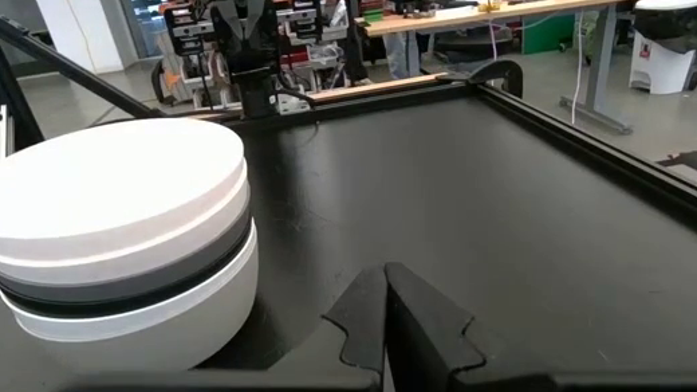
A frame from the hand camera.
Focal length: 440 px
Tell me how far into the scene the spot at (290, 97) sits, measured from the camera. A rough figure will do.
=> 73 cm
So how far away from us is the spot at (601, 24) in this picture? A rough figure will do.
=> 241 cm
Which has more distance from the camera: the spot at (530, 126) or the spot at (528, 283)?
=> The spot at (530, 126)
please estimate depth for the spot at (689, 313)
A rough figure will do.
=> 27 cm
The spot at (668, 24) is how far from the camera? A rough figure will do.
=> 235 cm
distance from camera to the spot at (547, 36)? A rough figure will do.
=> 351 cm
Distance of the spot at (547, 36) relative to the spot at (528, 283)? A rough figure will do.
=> 376 cm
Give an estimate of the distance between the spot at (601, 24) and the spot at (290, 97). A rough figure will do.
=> 236 cm
